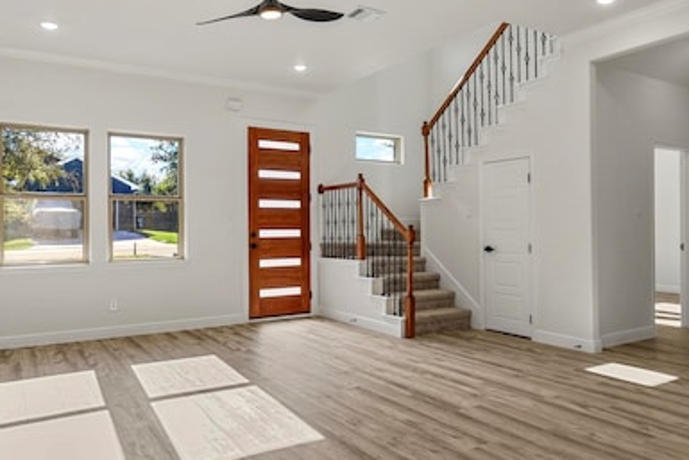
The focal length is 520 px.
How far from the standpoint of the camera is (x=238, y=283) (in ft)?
21.5

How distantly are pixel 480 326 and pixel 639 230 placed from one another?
1.98 metres

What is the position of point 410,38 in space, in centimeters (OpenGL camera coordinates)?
(64, 189, -517)

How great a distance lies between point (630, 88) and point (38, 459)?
242 inches

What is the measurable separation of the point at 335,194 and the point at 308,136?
34.3 inches

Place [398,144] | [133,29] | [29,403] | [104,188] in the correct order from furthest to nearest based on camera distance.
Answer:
[398,144], [104,188], [133,29], [29,403]

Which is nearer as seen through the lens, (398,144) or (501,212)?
(501,212)

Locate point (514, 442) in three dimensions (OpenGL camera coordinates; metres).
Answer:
(0.94, -1.19, -3.04)

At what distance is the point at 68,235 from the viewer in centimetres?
548

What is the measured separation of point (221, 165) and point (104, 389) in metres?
3.25

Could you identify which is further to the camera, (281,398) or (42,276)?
(42,276)

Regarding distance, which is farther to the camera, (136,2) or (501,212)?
(501,212)

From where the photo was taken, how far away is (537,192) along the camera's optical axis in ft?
18.7

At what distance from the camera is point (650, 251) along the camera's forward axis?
19.6ft

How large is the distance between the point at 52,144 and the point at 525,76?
17.4 ft

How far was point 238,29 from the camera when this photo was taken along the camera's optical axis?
15.6 feet

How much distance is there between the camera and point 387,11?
4507 mm

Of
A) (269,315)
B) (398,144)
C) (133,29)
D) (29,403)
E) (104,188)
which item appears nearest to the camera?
(29,403)

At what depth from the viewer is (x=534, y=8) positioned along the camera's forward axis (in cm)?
458

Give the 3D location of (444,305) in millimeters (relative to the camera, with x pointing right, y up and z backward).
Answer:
(1220, -927, -6652)

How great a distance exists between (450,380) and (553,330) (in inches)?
74.1

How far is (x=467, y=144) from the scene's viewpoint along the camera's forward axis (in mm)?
6859

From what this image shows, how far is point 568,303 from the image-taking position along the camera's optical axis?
5459 mm
